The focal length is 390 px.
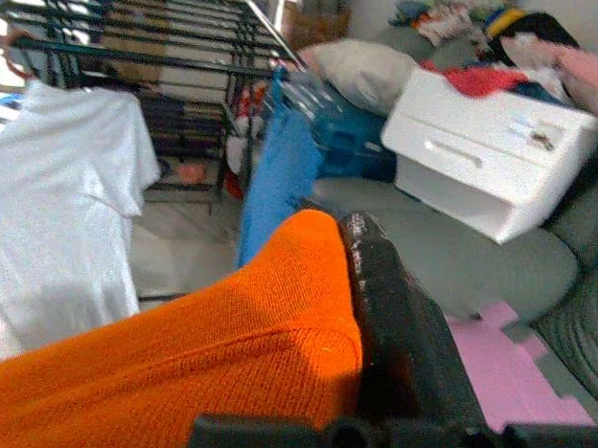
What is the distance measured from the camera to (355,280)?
7.0cm

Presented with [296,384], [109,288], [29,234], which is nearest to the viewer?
[296,384]

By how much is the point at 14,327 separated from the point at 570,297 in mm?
1089

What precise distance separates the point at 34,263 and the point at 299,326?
0.721 m

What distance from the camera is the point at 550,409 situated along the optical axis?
658 millimetres

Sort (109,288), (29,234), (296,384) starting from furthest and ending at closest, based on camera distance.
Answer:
1. (109,288)
2. (29,234)
3. (296,384)

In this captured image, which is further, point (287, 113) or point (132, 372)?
point (287, 113)

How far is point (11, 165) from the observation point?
0.571 metres

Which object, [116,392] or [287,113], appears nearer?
[116,392]

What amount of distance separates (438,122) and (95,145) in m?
0.678

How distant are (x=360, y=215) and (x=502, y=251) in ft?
2.820

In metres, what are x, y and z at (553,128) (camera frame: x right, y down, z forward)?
(0.463, -0.174, 0.693)

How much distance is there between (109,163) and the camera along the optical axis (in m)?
0.702

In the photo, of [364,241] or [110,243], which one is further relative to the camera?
[110,243]

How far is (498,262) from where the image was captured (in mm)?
819

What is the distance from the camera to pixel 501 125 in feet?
2.435

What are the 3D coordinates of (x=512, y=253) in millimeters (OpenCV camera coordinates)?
(468, 64, 839)

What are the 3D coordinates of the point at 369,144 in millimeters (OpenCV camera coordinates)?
(186, -210, 1014)

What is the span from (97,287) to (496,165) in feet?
2.649

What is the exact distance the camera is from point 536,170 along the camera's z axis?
70.4 centimetres

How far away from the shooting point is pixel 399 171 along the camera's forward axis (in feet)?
3.084

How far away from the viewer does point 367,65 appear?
1000mm

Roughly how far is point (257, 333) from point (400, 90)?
102.1 cm
